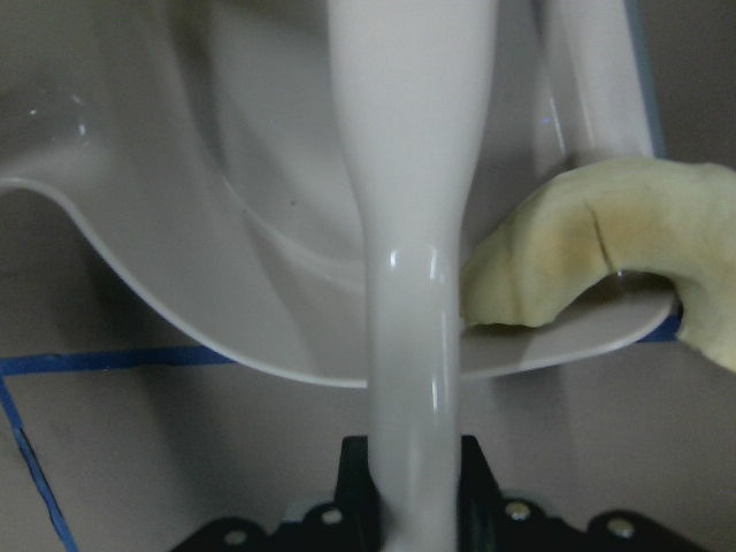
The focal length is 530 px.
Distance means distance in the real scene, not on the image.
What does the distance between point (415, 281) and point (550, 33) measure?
0.094 m

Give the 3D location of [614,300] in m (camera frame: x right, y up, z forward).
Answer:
(0.082, -0.010, 0.182)

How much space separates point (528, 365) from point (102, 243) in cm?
14.1

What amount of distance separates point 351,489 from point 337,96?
9.5cm

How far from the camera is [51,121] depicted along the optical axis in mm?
172

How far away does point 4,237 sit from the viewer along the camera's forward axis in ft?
0.808

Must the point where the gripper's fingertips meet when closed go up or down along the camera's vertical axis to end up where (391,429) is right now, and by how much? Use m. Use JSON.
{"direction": "up", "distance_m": 0.022}

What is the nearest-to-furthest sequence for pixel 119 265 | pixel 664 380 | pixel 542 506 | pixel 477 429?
pixel 542 506
pixel 119 265
pixel 664 380
pixel 477 429

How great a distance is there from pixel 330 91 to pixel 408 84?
0.063m

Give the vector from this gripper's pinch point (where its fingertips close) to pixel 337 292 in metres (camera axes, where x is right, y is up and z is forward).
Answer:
(-0.024, 0.053, 0.035)

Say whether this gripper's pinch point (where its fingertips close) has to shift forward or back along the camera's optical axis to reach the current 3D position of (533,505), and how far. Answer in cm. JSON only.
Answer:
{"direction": "back", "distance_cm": 4.5}

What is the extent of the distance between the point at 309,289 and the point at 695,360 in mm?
139

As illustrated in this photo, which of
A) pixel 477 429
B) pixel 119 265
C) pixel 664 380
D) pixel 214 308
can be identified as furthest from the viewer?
pixel 477 429

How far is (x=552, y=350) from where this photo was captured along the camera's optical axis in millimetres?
186

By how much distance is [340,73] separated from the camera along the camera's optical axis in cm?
12.8

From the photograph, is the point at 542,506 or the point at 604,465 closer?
the point at 542,506

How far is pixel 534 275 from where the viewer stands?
16.5cm

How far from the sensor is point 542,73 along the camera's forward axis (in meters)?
0.168

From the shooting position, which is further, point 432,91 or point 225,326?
point 225,326

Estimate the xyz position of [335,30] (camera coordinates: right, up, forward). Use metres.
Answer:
(-0.009, 0.057, 0.126)

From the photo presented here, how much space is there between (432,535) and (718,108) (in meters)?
0.147

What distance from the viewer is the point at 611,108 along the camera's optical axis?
16.4 centimetres

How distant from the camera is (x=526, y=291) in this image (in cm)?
16.9

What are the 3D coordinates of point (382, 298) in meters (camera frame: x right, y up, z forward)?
(0.002, -0.006, 0.130)

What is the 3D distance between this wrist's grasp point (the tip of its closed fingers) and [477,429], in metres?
0.067

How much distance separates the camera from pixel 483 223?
0.188 metres
